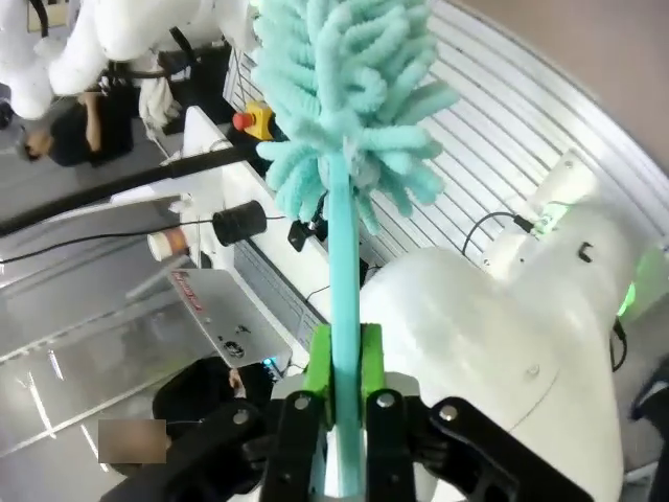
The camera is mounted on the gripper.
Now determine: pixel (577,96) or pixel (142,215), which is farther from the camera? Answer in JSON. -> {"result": "pixel (142,215)"}
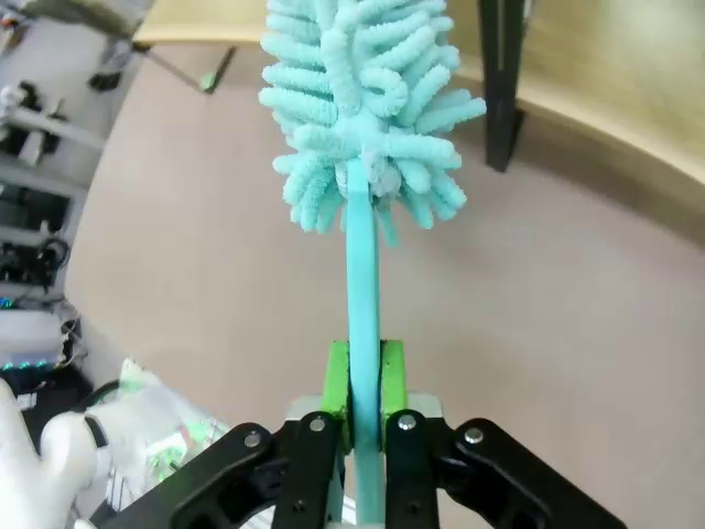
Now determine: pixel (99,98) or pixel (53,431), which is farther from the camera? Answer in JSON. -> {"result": "pixel (99,98)"}
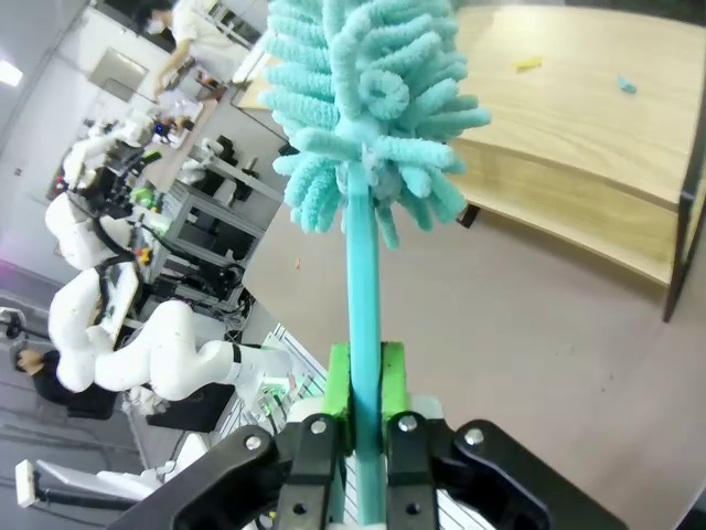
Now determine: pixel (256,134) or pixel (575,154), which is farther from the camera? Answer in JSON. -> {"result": "pixel (256,134)"}
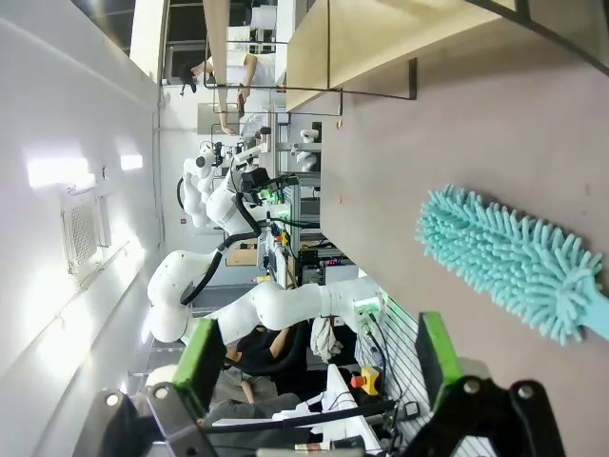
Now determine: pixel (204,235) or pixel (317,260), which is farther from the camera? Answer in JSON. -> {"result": "pixel (204,235)"}
